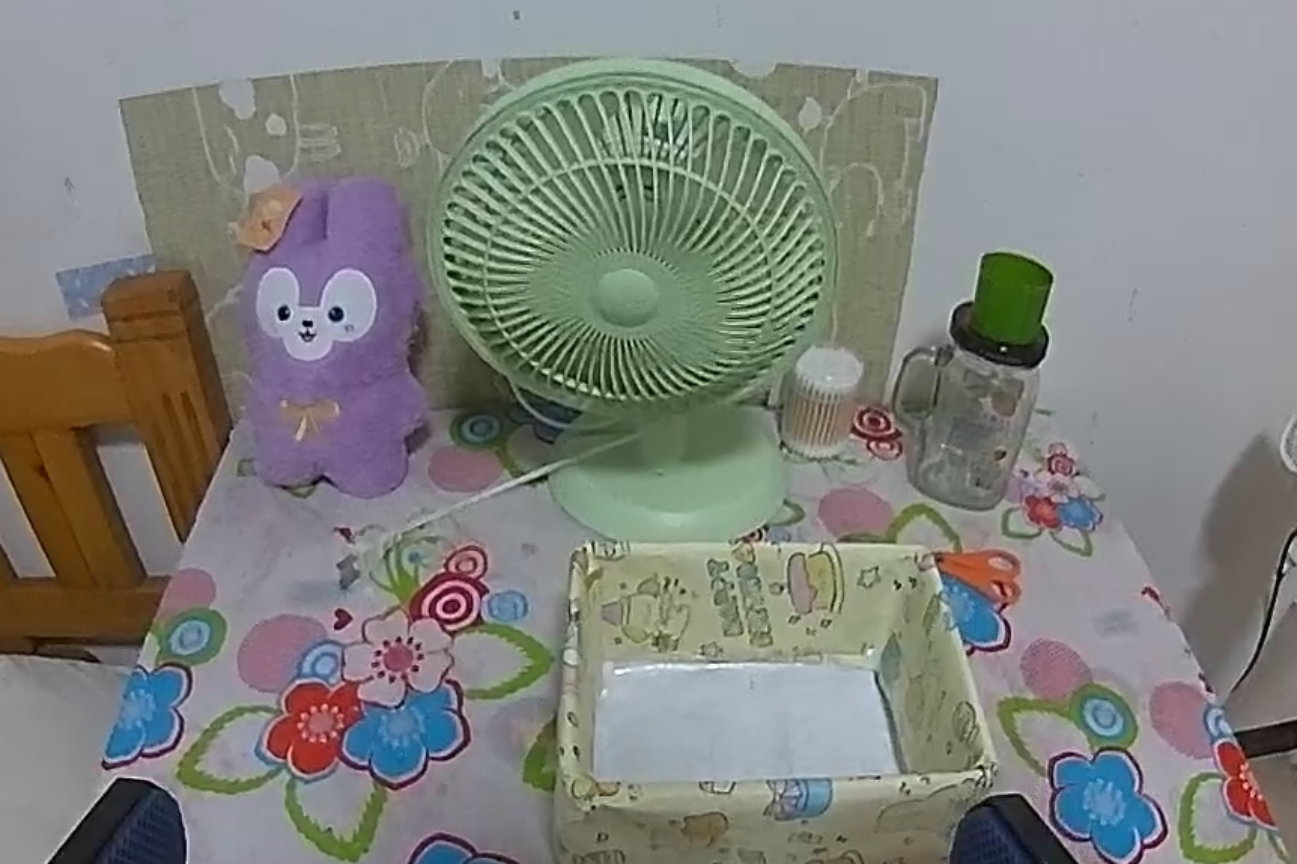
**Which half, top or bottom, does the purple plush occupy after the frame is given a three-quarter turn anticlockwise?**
top

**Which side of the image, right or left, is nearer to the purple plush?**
left

